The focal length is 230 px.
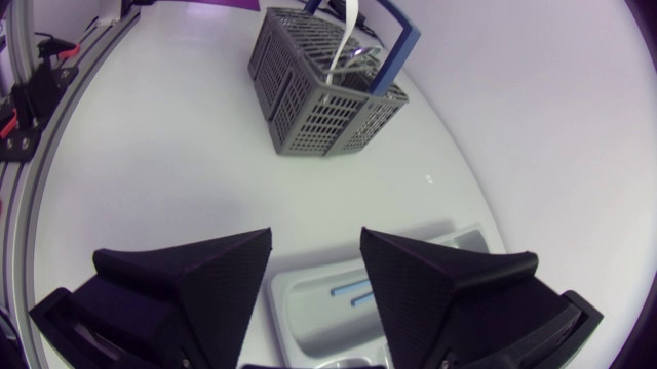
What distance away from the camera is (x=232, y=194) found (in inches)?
9.33

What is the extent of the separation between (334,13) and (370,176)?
0.891m

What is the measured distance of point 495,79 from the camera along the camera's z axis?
0.496 meters

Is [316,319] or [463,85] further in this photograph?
[463,85]

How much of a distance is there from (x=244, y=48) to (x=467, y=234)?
534 millimetres

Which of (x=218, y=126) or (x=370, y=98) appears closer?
(x=370, y=98)

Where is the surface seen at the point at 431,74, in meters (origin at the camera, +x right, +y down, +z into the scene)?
(0.399, -0.349, 0.705)

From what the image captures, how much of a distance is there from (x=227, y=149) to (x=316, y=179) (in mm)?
119

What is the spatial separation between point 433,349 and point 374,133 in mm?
295

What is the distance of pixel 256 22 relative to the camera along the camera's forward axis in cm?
51.2

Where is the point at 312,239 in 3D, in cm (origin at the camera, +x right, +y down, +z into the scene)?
(-0.7, 7.4, 25.0)

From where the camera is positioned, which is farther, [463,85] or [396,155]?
[463,85]

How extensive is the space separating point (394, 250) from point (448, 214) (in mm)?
392

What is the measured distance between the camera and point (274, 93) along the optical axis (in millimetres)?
283

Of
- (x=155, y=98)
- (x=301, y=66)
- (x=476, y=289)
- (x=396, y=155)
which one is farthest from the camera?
(x=396, y=155)

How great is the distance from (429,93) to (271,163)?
2.224ft

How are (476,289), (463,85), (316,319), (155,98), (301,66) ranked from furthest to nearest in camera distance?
(463,85), (155,98), (301,66), (316,319), (476,289)

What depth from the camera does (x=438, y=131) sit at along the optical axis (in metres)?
0.607

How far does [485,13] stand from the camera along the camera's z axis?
471 mm

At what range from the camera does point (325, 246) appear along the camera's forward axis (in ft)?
0.829

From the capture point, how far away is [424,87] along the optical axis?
0.737 meters

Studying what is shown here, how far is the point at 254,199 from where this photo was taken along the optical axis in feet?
0.805

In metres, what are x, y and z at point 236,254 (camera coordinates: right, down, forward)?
(-0.028, 0.028, 0.072)
